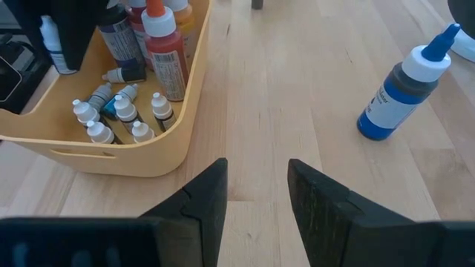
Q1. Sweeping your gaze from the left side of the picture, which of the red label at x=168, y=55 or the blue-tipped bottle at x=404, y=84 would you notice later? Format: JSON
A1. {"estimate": "the blue-tipped bottle"}

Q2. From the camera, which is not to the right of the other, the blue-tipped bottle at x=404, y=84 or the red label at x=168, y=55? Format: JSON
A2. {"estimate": "the red label"}

